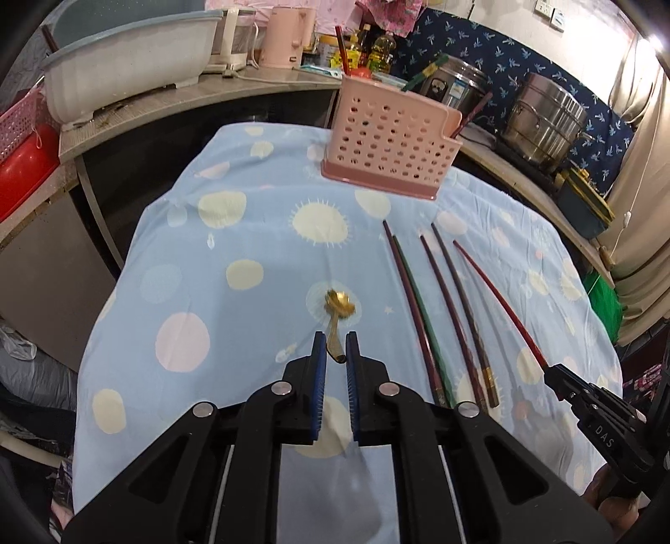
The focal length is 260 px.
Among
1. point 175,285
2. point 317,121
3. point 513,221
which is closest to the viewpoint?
point 175,285

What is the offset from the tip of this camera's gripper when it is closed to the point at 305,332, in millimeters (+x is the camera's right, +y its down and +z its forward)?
(-23, 12, 65)

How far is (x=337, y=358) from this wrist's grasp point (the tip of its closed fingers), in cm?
6.4

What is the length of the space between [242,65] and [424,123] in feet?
2.082

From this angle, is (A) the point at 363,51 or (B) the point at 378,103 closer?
(B) the point at 378,103

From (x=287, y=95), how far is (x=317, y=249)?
0.717m

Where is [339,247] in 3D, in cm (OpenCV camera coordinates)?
(0.4, -2.5, 26.1)

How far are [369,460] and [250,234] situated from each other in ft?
0.728

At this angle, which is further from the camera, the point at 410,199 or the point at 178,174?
the point at 178,174

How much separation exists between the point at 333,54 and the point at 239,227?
3.170 feet

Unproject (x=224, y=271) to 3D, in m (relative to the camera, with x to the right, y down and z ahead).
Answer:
(-0.096, 0.000, 0.209)

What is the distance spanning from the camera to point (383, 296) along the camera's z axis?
0.236 m

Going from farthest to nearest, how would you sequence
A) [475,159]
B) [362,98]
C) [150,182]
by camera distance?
1. [150,182]
2. [475,159]
3. [362,98]

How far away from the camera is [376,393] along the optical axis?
0.248 ft

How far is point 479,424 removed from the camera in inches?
2.19

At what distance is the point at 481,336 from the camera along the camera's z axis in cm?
22.9

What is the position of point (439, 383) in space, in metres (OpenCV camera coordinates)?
(0.086, 0.092, 0.186)

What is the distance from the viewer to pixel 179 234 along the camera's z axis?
221 mm

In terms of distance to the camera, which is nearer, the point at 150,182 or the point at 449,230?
the point at 449,230

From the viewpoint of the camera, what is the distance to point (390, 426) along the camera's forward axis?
0.065 meters

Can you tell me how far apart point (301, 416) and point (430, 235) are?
28.8cm

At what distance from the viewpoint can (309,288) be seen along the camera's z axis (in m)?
0.222

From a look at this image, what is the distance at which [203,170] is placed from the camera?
28.0 centimetres

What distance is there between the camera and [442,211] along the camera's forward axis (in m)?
0.348

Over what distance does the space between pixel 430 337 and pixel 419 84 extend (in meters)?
1.345

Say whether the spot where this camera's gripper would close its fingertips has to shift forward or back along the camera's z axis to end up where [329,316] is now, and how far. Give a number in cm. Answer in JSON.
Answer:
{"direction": "forward", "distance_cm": 7.9}

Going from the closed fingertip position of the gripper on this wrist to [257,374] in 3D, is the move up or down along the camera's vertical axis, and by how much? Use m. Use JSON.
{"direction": "down", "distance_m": 0.037}
